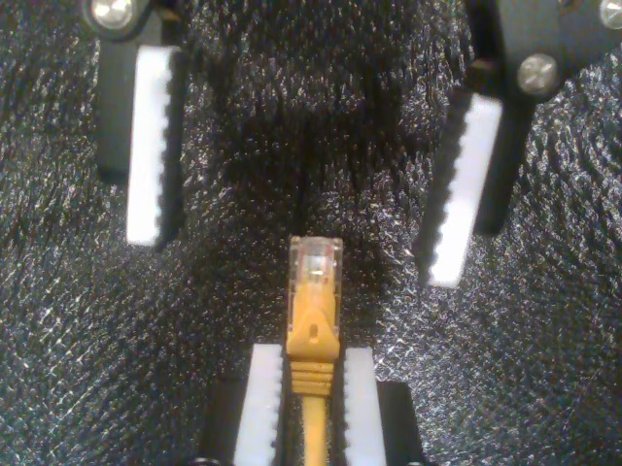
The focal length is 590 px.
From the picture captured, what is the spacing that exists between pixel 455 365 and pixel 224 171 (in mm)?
194

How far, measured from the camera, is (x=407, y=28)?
390 mm

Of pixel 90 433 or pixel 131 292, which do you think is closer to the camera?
pixel 90 433

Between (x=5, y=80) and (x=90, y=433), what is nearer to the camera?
(x=90, y=433)

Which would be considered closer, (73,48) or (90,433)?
(90,433)

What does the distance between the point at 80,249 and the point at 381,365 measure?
0.685 ft

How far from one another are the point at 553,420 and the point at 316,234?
19.1 centimetres

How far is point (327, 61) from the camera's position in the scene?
15.37 inches

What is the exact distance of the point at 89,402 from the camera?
38.1 cm

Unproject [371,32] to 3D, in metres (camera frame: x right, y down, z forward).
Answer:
(0.035, -0.130, 0.391)

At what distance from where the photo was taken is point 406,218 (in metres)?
0.384

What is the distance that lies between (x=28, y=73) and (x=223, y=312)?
0.204 metres

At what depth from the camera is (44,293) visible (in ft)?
1.266

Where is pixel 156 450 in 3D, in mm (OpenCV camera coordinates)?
(-102, 140, 378)

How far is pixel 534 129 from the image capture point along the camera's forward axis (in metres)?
0.388

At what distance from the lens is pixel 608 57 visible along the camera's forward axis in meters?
0.388

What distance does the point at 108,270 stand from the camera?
386 mm

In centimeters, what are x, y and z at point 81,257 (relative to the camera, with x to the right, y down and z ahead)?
(-15.4, 1.8, 38.7)

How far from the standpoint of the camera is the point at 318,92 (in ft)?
1.278

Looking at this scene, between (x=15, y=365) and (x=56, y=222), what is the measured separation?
0.314ft

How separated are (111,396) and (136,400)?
18.3 cm
